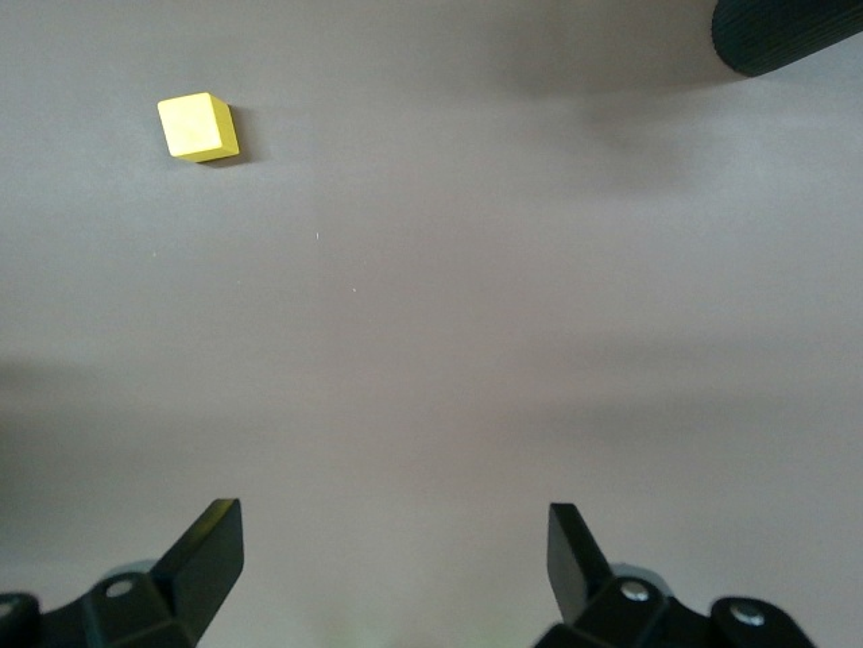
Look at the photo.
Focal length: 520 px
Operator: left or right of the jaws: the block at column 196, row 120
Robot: left
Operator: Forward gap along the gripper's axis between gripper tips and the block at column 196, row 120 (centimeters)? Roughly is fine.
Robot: 34 centimeters
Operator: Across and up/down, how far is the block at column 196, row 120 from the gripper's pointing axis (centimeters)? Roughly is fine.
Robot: left 20 centimeters, then up 21 centimeters
